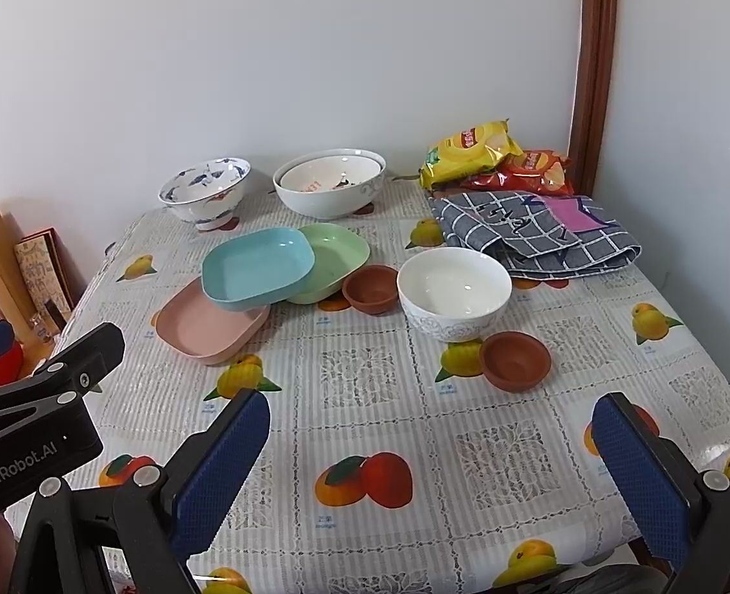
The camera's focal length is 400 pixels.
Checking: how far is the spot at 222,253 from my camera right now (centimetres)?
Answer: Close to 51.2 cm.
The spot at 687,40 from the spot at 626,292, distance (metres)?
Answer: Approximately 0.431 m.
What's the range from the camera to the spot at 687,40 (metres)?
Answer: 0.358 m or so.
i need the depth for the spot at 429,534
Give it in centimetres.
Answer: 27.1 cm, roughly.
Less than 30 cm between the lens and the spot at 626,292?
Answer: no
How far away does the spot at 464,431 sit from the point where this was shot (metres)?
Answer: It's 0.339 m away.
